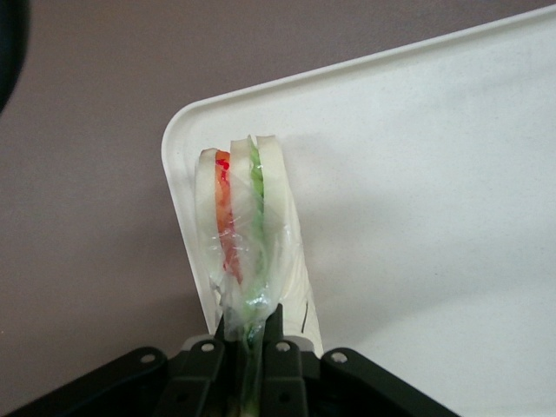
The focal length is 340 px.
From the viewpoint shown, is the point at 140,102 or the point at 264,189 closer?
the point at 264,189

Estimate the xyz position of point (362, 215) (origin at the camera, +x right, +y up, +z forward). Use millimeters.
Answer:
(54, -1, 222)

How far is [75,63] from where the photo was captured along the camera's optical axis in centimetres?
23.5

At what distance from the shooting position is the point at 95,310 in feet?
0.880

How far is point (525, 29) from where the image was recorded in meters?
0.191

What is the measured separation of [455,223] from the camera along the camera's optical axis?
21.4 cm

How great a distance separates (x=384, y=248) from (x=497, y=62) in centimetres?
12.9

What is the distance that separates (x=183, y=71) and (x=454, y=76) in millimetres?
171

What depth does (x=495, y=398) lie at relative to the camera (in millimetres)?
231

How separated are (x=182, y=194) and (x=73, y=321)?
14.9 cm

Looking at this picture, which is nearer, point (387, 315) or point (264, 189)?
point (264, 189)

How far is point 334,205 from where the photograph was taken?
0.223 metres

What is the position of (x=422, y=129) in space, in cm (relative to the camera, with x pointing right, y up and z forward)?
(8.8, 5.2, 20.8)

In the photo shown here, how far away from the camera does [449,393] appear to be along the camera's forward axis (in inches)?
9.26

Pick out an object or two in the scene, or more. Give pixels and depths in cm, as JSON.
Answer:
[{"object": "sandwich", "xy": [248, 235], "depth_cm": 16.3}]

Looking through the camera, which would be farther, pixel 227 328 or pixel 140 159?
pixel 140 159

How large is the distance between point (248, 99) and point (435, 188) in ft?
0.438

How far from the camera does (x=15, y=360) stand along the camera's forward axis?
0.948ft
